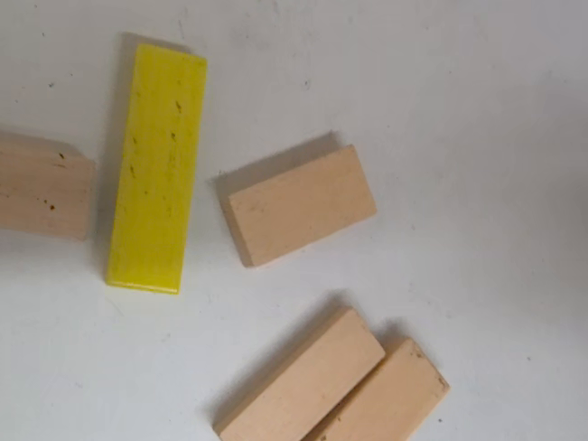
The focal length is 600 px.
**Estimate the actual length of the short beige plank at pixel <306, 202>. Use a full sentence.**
Based on the photo, the length of the short beige plank at pixel <306, 202> is estimated at 0.060m.

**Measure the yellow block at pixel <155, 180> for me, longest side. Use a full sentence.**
The overall length of the yellow block at pixel <155, 180> works out to 0.087m.

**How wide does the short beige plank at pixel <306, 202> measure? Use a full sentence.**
For the short beige plank at pixel <306, 202>, the width is 0.029m.

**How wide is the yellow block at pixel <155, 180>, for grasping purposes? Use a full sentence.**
The physical width of the yellow block at pixel <155, 180> comes out to 0.027m.

